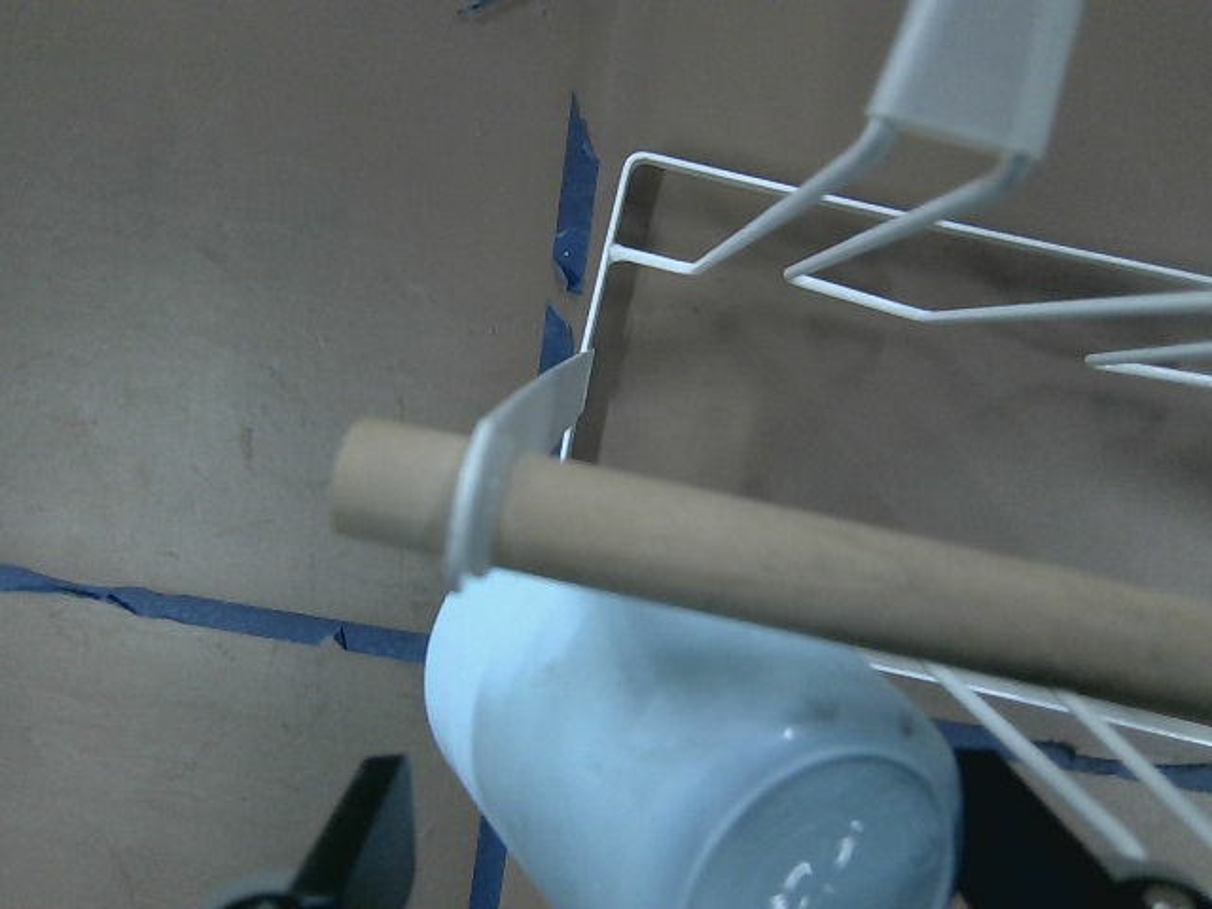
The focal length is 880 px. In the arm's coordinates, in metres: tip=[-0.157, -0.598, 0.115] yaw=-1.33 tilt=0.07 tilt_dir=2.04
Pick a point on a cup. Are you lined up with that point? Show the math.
Cup: at (663, 758)
Going straight down, the gripper lands at: (674, 601)
Gap right in the picture ≈ -0.001 m
Gap up in the picture ≈ 0.020 m, ignoring height (the point only appears below the landing spot because of the viewpoint)
Picture right, in the arm's axes = (cos(yaw), sin(yaw)) = (cos(-1.33), sin(-1.33)) = (0.238, -0.971)
Picture up, in the arm's axes = (-sin(yaw), cos(yaw)) = (0.971, 0.238)
Move = gap right * picture right + gap up * picture up = -0.001 * (0.238, -0.971) + 0.020 * (0.971, 0.238) = (0.019, 0.006) m
New position = tip + move = (-0.157, -0.598) + (0.019, 0.006) = (-0.138, -0.592) m
Distance to move = sqrt(0.019^2 + 0.006^2) = 0.01992 m
Lined up (within 0.02 m)? 0.01992 < 0.02, so yes
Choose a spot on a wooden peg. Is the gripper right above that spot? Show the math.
Wooden peg: at (853, 569)
Going straight down, the gripper lands at: (674, 601)
Gap right in the picture ≈ 0.019 m
Gap up in the picture ≈ 0.055 m
Picture right, in the arm's axes = (cos(yaw), sin(yaw)) = (cos(-1.33), sin(-1.33)) = (0.238, -0.971)
Picture up, in the arm's axes = (-sin(yaw), cos(yaw)) = (0.971, 0.238)
Move = gap right * picture right + gap up * picture up = 0.019 * (0.238, -0.971) + 0.055 * (0.971, 0.238) = (0.058, -0.005) m
New position = tip + move = (-0.157, -0.598) + (0.058, -0.005) = (-0.099, -0.603) m
Distance to move = sqrt(0.058^2 + (-0.005)^2) = 0.058 m
Lined up (within 0.02 m)? 0.058 >= 0.02, so no
